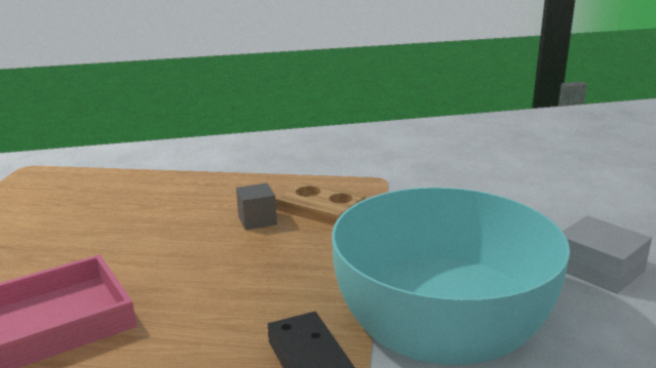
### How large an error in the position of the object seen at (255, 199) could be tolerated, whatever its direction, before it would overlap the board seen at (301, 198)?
7 millimeters.

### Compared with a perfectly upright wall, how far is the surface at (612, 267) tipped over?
0°.

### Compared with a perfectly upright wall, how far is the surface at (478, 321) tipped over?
4°.

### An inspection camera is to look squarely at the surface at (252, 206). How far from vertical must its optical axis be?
90°.

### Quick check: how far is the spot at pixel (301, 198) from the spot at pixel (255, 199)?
52 millimeters.

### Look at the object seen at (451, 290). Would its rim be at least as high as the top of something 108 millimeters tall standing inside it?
Nope.

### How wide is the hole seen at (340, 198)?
21 millimeters.

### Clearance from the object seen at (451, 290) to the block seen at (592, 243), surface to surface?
32 millimeters.

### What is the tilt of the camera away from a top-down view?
66°.

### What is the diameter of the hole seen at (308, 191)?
23 millimeters.

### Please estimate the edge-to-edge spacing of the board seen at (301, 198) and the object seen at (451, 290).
69 millimeters.

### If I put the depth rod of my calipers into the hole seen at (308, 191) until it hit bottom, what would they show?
9 millimeters.

